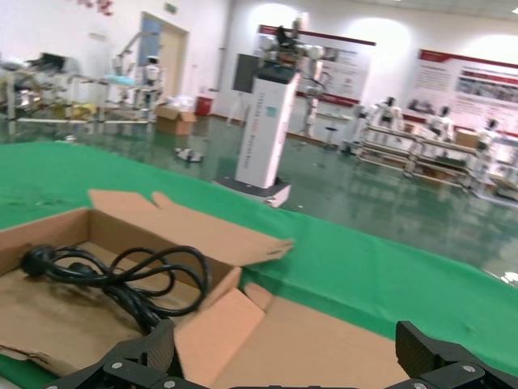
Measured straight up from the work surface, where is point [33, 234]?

About 3.7 cm

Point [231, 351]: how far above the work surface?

About 2.6 cm

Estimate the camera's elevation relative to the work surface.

About 25.4 cm

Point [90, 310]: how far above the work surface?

About 0.0 cm

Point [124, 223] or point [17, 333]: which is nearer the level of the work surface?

Point [17, 333]

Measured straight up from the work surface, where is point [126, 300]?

About 3.1 cm

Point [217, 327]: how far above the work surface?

About 3.8 cm

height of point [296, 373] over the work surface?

About 2.1 cm

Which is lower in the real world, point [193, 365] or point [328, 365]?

Point [328, 365]

